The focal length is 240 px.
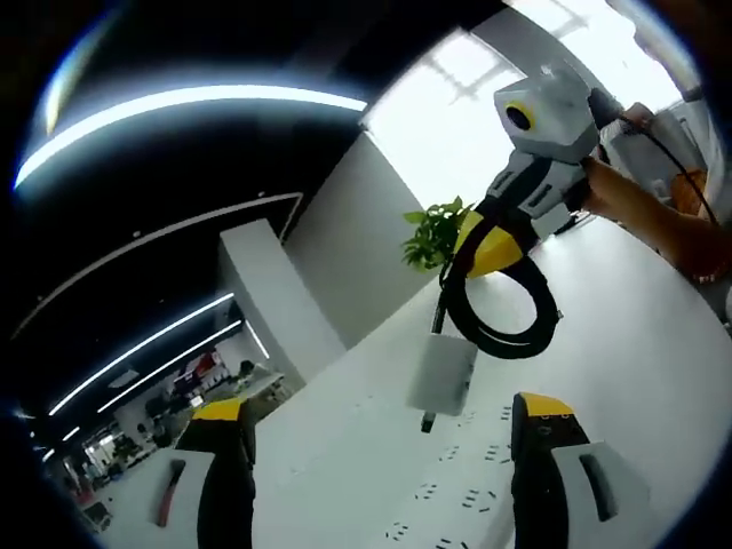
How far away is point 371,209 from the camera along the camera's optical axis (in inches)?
106.81

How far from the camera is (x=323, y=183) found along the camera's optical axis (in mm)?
2958

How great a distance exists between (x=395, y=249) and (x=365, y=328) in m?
1.373

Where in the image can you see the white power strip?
(453, 503)

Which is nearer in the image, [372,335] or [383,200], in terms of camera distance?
[372,335]

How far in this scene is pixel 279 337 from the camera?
8.229 feet

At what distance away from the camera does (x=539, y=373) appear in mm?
233

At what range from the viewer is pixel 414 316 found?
1.015 meters

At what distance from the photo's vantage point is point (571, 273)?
0.378 metres

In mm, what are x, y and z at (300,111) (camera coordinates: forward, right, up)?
(1846, -776, 1768)

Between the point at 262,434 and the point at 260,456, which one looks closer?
the point at 260,456

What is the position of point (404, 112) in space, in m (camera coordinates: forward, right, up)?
(2.001, 0.267, 1.811)

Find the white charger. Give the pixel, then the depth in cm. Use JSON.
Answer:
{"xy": [443, 375], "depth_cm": 13.8}

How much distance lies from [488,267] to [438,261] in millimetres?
677

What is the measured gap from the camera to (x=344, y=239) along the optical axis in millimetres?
3112

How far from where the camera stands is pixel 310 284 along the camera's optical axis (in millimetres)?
3974

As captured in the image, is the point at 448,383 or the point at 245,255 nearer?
the point at 448,383

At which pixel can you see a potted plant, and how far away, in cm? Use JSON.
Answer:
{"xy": [432, 235], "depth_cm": 89.4}

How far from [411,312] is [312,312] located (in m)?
1.999

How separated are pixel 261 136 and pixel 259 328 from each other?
7.167ft

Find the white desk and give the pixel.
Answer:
[639, 343]
